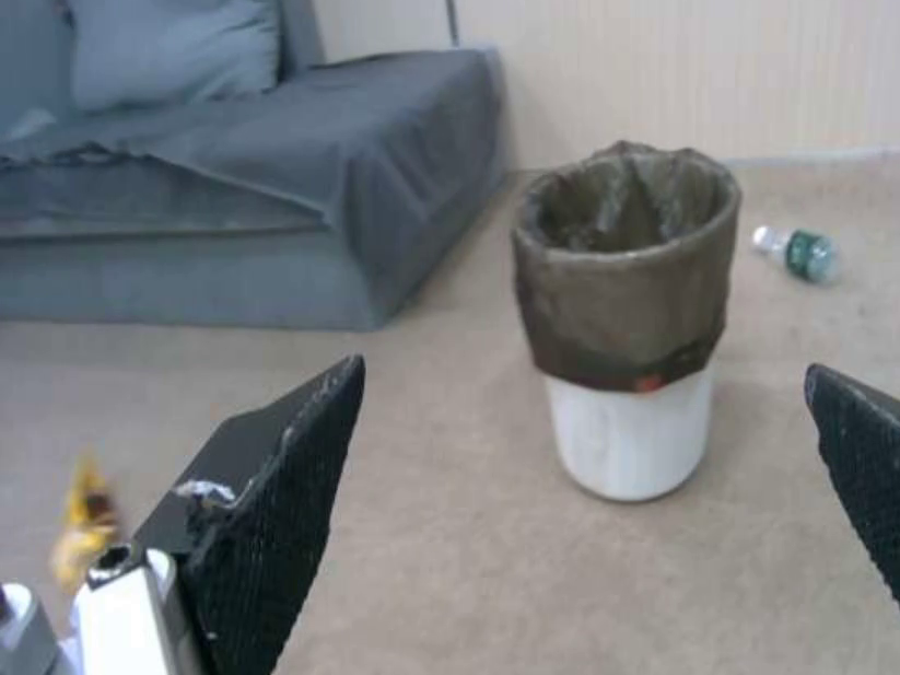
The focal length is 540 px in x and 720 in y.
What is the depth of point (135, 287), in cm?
123.2
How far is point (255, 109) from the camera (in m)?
1.211
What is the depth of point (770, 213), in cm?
116.7
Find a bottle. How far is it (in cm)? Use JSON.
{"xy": [807, 254], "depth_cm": 94.6}
